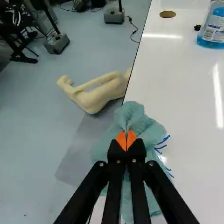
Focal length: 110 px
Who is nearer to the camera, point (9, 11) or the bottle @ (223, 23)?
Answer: The bottle @ (223, 23)
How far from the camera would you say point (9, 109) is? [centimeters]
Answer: 152.1 cm
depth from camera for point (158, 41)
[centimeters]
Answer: 41.3 cm
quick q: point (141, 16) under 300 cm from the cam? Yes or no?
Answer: Yes
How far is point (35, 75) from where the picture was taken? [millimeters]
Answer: 1793 mm
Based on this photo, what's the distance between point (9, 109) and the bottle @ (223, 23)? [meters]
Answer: 2.020 m
